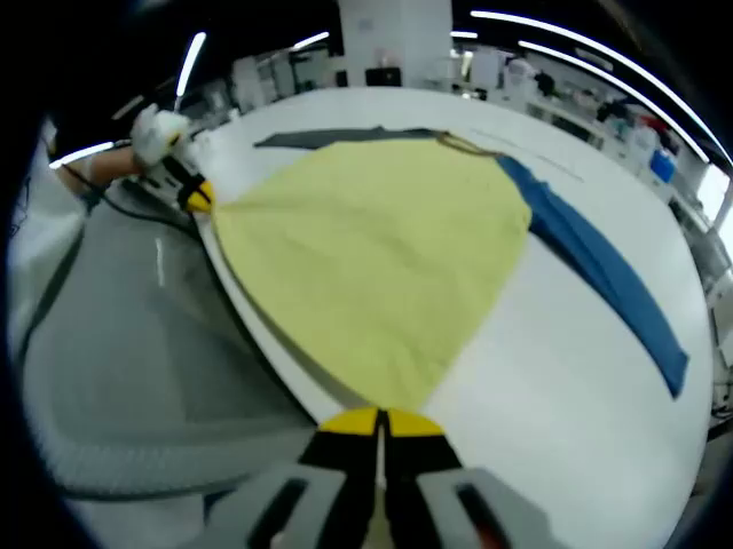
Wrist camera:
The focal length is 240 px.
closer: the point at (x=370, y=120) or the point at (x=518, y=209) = the point at (x=518, y=209)
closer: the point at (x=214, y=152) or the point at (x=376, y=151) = the point at (x=376, y=151)
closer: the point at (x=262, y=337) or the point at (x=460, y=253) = the point at (x=262, y=337)
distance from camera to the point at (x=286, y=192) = 29.0 cm
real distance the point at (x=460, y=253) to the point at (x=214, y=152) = 85.0 cm
